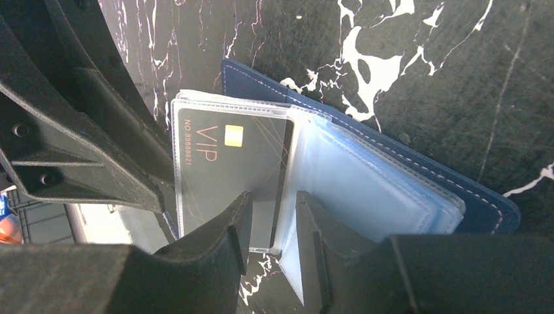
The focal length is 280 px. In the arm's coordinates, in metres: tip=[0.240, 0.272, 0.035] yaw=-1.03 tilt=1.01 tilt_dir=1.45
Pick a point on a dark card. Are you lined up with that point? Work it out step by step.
Dark card: at (233, 145)
Spot straight below the gripper: (265, 192)
Gap right in the picture ~ -0.009 m
Gap up in the picture ~ 0.026 m
Picture right, in the arm's axes = (cos(yaw), sin(yaw)) = (cos(-1.03), sin(-1.03)) = (0.515, -0.857)
Picture up, in the arm's axes = (-sin(yaw), cos(yaw)) = (0.857, 0.515)
Move = gap right * picture right + gap up * picture up = -0.009 * (0.515, -0.857) + 0.026 * (0.857, 0.515) = (0.018, 0.021) m
Goal = tip + move = (0.240, 0.272) + (0.018, 0.021) = (0.258, 0.293) m
Distance to move = sqrt(0.018**2 + 0.021**2) = 0.028 m
Lined up (within 0.02 m)? 0.028 >= 0.02, so no
